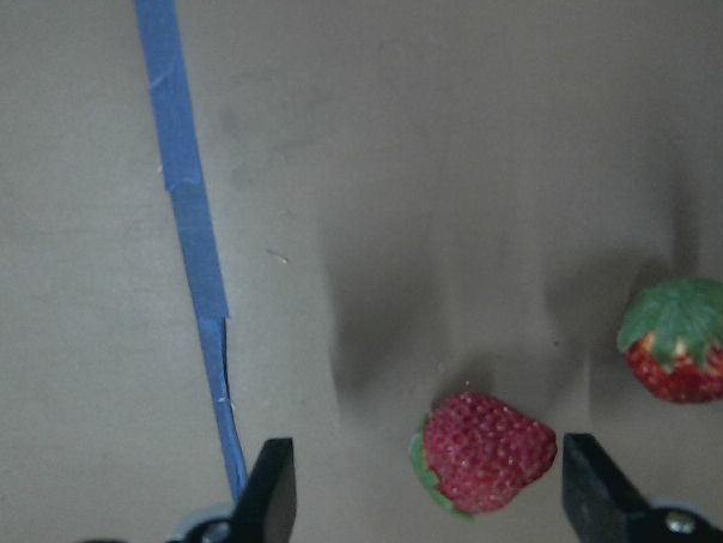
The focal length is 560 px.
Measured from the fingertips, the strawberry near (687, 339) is 7.7 centimetres away.
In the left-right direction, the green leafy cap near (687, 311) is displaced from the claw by 6.1 centimetres right.
